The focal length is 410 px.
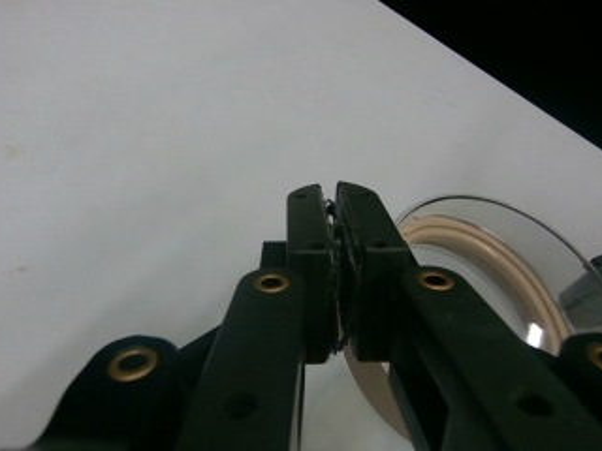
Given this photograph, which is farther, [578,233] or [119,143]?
[578,233]

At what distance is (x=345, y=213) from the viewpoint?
104mm

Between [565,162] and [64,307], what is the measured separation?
0.434 m

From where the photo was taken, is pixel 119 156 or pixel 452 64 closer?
pixel 119 156

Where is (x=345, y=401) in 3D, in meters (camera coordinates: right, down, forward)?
(0.021, 0.084, 0.195)

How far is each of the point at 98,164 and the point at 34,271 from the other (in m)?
0.071

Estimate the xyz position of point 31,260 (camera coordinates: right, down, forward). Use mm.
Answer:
(-124, 16, 186)

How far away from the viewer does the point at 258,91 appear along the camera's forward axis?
12.33 inches

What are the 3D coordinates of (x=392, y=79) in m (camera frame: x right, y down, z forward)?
(0.087, -0.139, 0.389)

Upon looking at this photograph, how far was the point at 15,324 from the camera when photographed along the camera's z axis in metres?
0.169

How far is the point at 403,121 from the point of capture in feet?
1.166

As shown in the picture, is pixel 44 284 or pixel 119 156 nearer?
pixel 44 284

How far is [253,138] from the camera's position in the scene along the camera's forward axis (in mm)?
282

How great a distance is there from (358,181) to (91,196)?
17.2 centimetres

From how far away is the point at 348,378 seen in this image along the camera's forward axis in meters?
0.202

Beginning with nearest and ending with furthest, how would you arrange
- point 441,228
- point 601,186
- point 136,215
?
point 441,228, point 136,215, point 601,186

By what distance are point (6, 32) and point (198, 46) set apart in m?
0.125

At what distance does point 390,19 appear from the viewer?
1.515 feet

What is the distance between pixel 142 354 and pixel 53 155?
0.202m

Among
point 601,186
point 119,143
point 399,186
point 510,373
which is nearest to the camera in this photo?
point 510,373

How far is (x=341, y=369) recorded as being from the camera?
8.02 inches

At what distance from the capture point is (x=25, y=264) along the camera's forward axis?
18.4 cm

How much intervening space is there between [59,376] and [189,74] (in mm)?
218
